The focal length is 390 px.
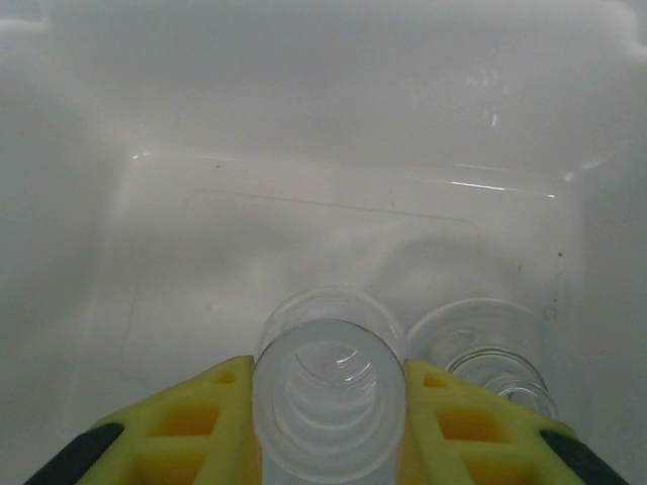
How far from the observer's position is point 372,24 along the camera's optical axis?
5.04 inches

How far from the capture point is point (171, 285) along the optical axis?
0.23 metres

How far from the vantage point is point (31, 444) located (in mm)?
202

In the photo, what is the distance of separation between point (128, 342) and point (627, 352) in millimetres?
257

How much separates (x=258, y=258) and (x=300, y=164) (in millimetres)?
61

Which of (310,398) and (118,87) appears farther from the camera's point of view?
(118,87)

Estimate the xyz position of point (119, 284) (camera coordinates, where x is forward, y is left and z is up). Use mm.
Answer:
(239, 125, -26)

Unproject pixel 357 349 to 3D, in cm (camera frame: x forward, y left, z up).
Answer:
(8.6, -0.7, -2.3)

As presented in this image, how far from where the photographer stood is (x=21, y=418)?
0.20 meters

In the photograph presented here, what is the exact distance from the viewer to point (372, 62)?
14.5 centimetres

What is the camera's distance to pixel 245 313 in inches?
8.85

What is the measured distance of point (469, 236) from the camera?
21.5cm

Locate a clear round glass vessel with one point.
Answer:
[329,388]

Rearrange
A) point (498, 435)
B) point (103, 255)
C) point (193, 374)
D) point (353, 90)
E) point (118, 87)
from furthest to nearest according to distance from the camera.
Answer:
1. point (103, 255)
2. point (193, 374)
3. point (118, 87)
4. point (353, 90)
5. point (498, 435)

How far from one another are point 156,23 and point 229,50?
0.03 metres

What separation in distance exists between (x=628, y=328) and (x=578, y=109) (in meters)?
0.10

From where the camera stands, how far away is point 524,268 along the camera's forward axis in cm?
20.7

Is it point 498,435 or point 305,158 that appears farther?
point 305,158
